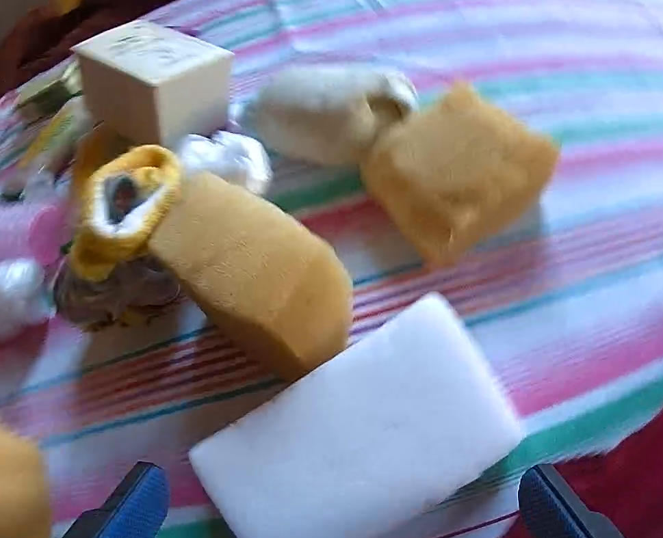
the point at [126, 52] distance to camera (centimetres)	20
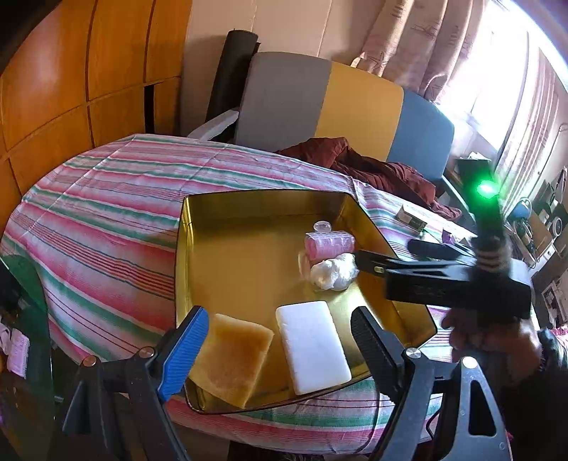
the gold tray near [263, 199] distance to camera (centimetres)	33
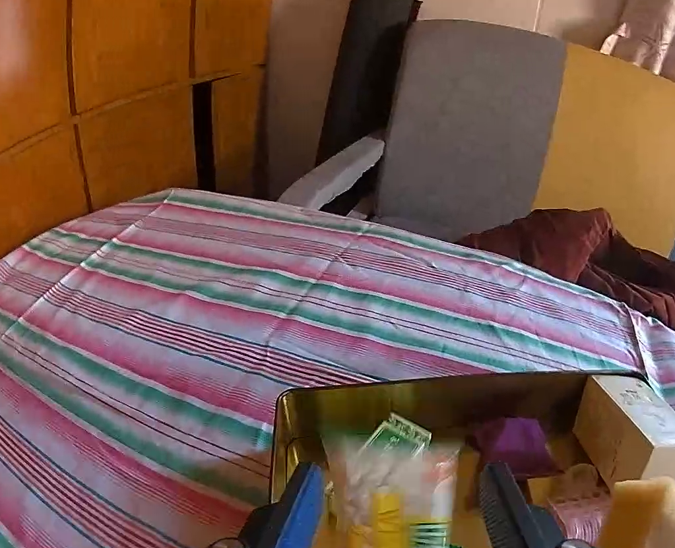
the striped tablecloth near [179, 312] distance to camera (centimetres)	39
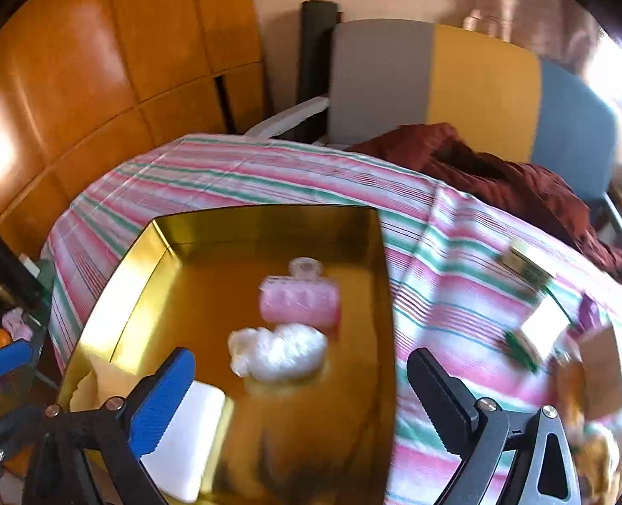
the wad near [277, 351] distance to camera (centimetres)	17
